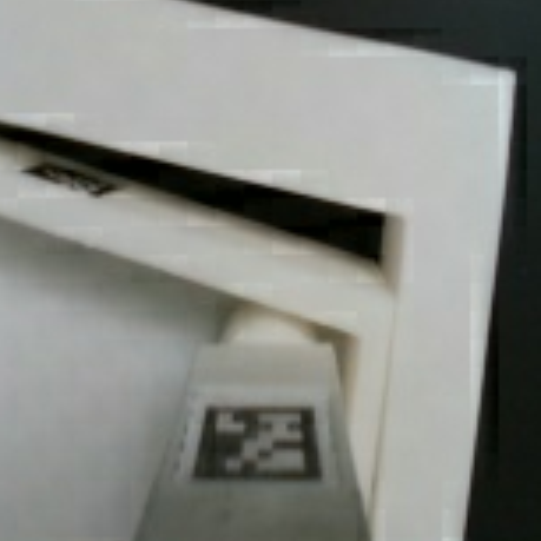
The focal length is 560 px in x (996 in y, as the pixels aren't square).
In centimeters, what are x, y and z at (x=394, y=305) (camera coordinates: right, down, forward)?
(2.8, 0.5, 12.6)

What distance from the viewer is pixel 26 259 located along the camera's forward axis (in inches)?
6.16

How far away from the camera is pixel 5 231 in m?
0.156

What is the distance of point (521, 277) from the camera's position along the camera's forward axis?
15.3 centimetres

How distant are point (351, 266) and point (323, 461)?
5.9 cm

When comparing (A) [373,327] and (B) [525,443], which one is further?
(B) [525,443]

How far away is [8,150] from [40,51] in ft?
0.074

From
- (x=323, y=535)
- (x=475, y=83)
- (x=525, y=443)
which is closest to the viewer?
(x=323, y=535)

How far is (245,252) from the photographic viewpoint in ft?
0.420

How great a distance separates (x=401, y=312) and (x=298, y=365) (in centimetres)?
2.7

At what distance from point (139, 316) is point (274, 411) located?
0.231 feet

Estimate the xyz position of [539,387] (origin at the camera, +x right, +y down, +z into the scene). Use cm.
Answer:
(7.3, 1.8, 15.5)

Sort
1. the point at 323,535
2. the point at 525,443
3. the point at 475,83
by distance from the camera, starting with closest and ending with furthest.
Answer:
1. the point at 323,535
2. the point at 475,83
3. the point at 525,443

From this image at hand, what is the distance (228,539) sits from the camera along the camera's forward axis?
0.068 meters

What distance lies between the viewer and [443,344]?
0.126 meters

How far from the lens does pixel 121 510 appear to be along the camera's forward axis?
0.532 feet

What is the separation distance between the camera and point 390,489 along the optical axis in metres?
0.130

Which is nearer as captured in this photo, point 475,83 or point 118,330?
point 475,83

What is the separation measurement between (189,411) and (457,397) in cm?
6.5

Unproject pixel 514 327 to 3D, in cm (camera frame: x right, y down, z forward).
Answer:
(6.6, 0.9, 15.4)

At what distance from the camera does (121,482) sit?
0.161m

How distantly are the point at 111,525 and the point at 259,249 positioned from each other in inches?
2.81
